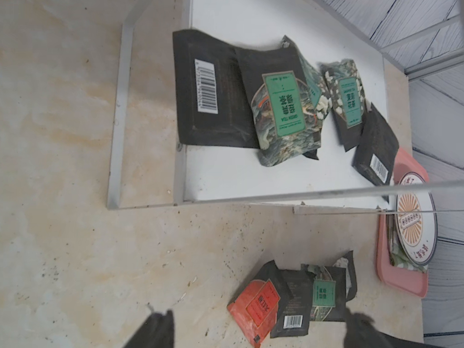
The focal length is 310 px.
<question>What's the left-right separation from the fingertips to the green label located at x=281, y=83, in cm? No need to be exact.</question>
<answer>Right by 3 cm</answer>
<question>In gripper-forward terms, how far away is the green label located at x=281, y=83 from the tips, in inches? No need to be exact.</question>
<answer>7 in</answer>
